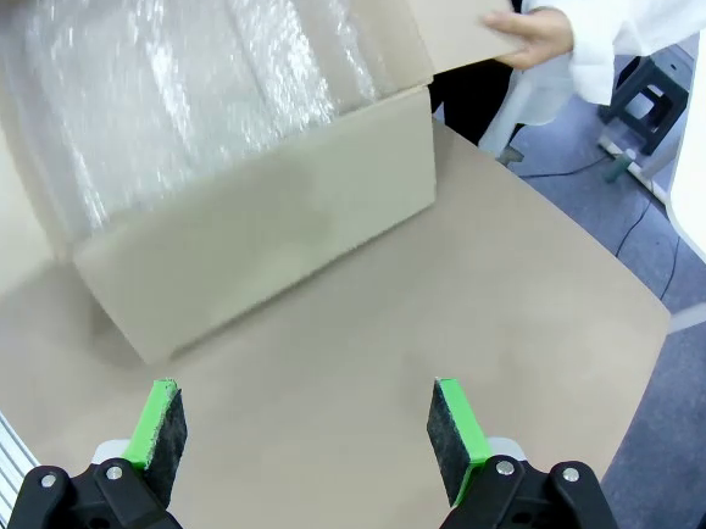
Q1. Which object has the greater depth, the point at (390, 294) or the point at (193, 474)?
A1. The point at (390, 294).

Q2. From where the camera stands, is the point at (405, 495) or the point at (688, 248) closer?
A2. The point at (405, 495).

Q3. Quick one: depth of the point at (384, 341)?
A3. 42.0 cm.

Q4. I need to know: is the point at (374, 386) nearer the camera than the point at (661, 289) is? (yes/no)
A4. Yes.

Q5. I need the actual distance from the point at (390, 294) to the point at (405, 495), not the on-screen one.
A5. 19.6 cm.

